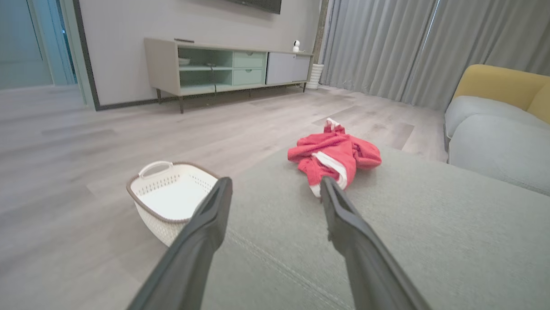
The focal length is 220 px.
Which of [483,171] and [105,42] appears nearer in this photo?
[483,171]

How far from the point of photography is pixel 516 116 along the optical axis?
1418 millimetres

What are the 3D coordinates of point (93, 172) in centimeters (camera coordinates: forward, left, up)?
(94.8, 79.7, -7.6)

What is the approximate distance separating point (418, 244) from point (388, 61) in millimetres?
3901

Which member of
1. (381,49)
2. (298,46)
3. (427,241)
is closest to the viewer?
(427,241)

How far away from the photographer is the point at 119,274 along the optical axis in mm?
553

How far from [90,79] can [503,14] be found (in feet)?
14.318

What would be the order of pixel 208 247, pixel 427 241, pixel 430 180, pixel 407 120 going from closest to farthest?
1. pixel 208 247
2. pixel 427 241
3. pixel 430 180
4. pixel 407 120

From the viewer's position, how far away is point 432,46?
309.8 centimetres

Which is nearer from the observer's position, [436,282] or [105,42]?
[436,282]

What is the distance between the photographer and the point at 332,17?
12.323 feet

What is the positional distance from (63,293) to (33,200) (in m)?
0.477

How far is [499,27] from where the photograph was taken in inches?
103.70

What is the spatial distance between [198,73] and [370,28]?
2.952m

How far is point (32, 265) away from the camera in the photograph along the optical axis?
0.536 m

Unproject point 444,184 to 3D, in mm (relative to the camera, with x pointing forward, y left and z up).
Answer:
(393, -307, -54)

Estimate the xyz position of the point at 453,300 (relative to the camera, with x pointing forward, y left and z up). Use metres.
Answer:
(0.212, -0.184, -0.150)

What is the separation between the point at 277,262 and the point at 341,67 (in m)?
4.170

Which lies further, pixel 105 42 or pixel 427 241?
pixel 105 42

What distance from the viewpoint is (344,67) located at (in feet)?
12.753

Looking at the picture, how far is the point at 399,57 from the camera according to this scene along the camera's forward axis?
3.372m

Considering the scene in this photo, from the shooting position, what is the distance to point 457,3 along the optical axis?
110.57 inches

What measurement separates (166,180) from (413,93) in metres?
3.746
